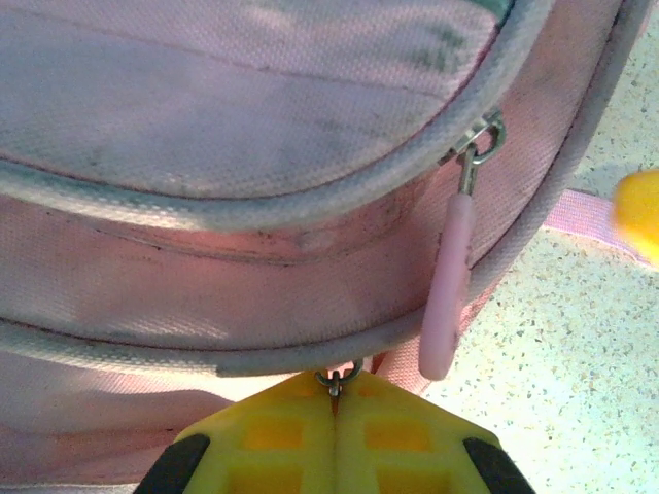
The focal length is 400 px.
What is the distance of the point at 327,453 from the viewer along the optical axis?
0.193ft

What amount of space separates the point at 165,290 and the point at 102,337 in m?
0.014

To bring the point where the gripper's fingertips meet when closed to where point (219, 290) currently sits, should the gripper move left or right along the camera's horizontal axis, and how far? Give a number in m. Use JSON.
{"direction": "left", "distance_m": 0.024}

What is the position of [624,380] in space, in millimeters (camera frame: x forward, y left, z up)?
(232, -173, -78)

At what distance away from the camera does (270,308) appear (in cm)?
8.2

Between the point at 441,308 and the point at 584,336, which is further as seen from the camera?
the point at 584,336

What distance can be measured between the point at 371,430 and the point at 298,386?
2.0 cm

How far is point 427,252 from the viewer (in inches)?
3.42

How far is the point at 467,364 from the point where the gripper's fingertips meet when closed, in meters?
0.142

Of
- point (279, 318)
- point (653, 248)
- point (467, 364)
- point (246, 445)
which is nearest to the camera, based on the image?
point (246, 445)

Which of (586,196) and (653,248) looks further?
(586,196)

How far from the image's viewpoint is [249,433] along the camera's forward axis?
66 mm

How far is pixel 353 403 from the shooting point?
2.90 inches

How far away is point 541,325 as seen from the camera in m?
0.222

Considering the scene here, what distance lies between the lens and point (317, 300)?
0.274 ft

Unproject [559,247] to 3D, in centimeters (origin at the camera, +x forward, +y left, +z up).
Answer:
(22.7, -13.1, -0.1)

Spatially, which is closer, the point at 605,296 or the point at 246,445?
the point at 246,445

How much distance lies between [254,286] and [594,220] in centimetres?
22.4

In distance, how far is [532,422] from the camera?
21.9cm

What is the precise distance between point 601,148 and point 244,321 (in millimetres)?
247

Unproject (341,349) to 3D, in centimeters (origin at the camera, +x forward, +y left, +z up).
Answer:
(8.1, -0.2, -2.1)

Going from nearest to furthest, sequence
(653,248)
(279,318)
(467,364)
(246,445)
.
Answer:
(246,445) < (279,318) < (653,248) < (467,364)

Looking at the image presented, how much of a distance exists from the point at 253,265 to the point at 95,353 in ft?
0.111

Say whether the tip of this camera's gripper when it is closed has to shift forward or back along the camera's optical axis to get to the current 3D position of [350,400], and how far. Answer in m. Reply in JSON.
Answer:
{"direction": "back", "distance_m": 0.019}

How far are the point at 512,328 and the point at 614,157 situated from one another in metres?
0.122

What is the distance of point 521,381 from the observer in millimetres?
218

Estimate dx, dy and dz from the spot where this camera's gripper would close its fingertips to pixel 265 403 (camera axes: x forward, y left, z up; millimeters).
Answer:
(-19, 13, 5)
